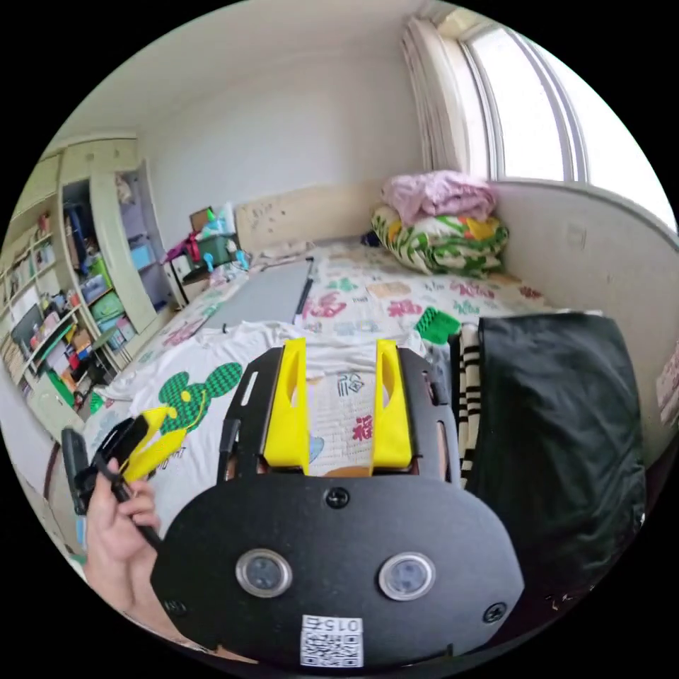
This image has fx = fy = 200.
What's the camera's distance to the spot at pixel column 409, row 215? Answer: approx. 1.28 metres
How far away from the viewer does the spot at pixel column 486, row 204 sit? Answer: approx. 1.11 metres
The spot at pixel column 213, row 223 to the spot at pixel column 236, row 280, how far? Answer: approx. 1.40 metres
